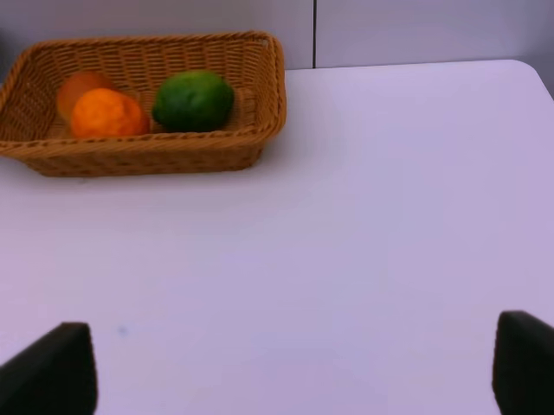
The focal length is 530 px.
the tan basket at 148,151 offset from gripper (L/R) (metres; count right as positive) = -0.112
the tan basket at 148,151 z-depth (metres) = 0.490
